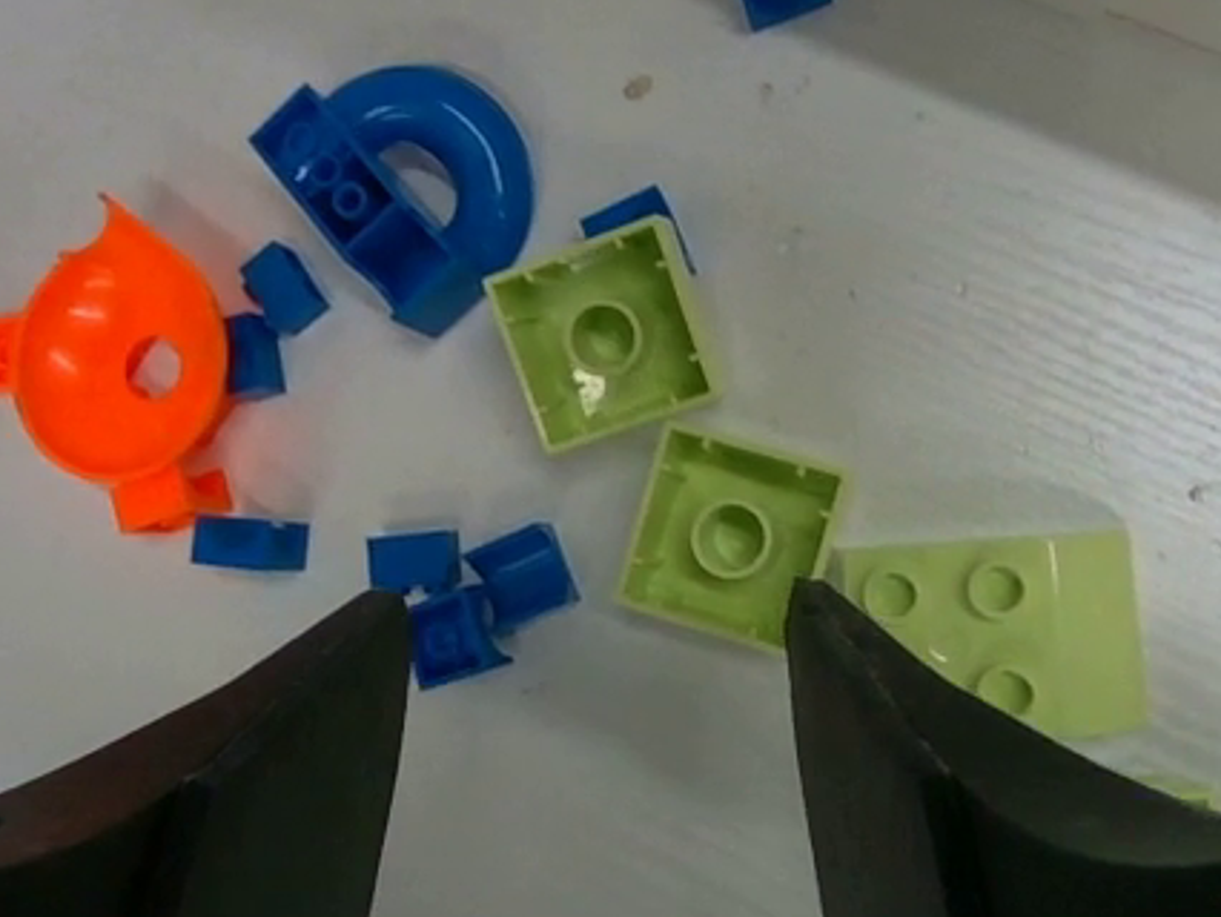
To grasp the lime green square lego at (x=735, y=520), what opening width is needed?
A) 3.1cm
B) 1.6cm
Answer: A
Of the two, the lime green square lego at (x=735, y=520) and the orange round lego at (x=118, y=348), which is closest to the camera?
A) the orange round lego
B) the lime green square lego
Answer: B
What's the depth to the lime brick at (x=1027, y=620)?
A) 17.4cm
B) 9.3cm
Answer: A
